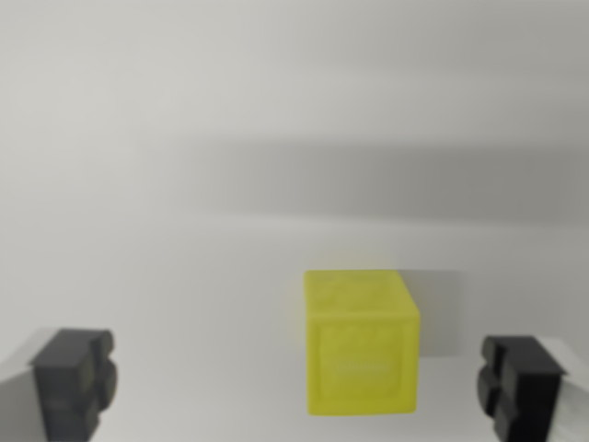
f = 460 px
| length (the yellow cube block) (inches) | 3 |
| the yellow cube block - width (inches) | 2 |
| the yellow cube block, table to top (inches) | 2 |
